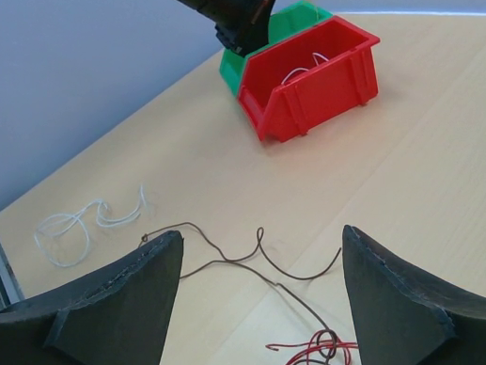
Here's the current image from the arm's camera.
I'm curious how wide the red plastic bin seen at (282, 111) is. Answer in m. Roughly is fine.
0.18 m
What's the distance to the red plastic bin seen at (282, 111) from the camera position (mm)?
448 mm
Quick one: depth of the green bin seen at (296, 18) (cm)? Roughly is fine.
61 cm
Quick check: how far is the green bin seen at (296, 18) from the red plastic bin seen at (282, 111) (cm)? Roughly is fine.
25 cm
